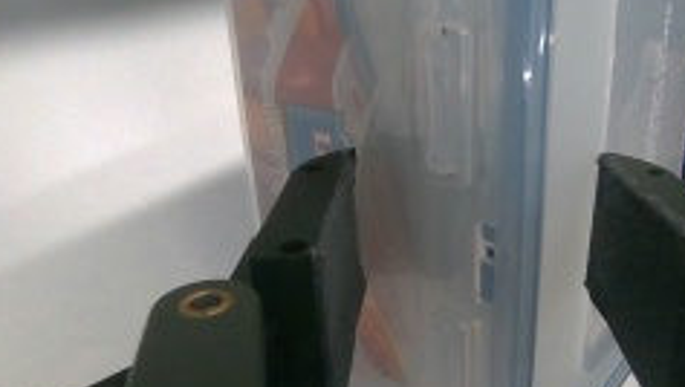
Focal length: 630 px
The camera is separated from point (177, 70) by 0.196 meters.
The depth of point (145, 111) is 0.183 meters.
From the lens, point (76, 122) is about 0.172 meters away.
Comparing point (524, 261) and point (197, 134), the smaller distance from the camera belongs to point (524, 261).
